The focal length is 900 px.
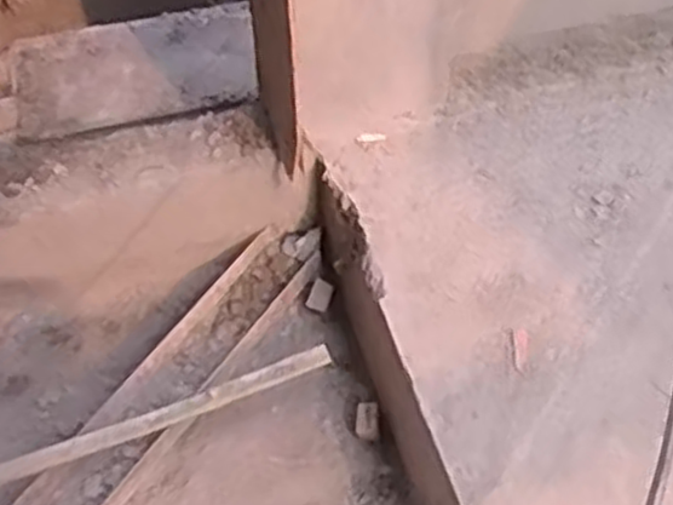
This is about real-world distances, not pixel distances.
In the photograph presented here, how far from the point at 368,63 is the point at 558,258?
43.2 cm

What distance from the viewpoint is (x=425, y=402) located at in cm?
127.3

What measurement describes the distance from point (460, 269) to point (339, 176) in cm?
26.0

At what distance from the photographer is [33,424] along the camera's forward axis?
1.58 meters

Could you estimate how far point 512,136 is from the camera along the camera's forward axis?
1.54 m

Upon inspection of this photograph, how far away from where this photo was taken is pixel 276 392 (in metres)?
1.58

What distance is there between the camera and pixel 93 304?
1.69m

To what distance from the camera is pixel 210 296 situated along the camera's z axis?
5.308 feet

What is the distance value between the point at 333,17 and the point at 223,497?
2.552ft

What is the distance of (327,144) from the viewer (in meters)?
1.51

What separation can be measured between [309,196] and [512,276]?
1.325 feet

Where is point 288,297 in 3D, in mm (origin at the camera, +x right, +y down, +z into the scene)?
(-82, 78, 1618)

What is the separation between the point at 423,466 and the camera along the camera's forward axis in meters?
1.46

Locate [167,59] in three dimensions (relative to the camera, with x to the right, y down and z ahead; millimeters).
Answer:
(-368, -426, 1976)

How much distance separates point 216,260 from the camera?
1.67m

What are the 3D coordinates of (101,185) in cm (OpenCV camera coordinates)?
(-38.5, -11.2, 149.8)
